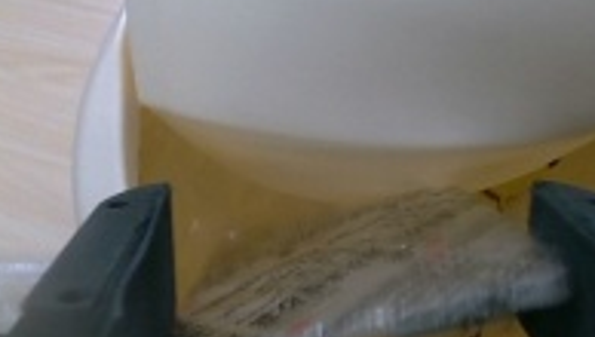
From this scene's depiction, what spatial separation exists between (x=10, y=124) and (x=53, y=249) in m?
0.097

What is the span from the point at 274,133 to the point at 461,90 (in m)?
0.024

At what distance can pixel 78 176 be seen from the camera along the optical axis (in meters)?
0.100

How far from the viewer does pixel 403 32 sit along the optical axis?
0.318 feet

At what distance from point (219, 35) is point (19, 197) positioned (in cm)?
27.0

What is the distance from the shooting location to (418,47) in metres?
0.098

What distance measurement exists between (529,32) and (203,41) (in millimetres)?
47

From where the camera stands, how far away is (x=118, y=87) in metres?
0.117

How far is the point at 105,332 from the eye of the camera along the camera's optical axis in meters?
0.068

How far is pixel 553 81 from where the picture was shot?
0.084 m

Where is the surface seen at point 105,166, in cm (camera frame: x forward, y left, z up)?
(9.7, 2.8, 0.0)

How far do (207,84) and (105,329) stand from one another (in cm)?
3.4

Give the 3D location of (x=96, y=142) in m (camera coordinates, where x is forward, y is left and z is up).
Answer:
(0.100, 0.030, 0.004)

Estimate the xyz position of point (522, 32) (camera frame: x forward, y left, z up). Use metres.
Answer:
(0.098, -0.033, 0.020)

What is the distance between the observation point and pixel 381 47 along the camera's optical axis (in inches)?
3.87

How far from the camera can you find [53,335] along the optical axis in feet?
0.217

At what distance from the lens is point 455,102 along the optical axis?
0.274ft

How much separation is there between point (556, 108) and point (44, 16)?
41.2 cm
